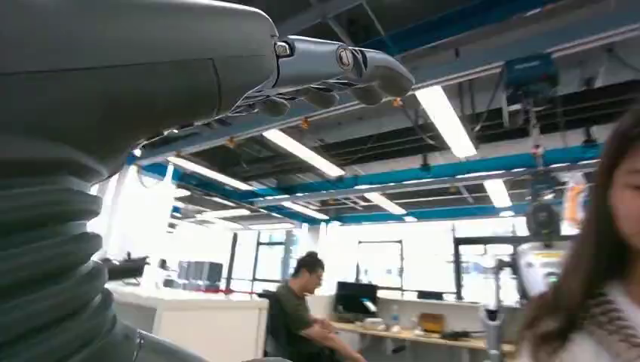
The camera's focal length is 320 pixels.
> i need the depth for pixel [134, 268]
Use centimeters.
Close to 81.1 cm.
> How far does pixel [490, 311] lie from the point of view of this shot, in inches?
About 63.4 in.
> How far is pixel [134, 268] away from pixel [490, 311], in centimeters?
159.4 cm
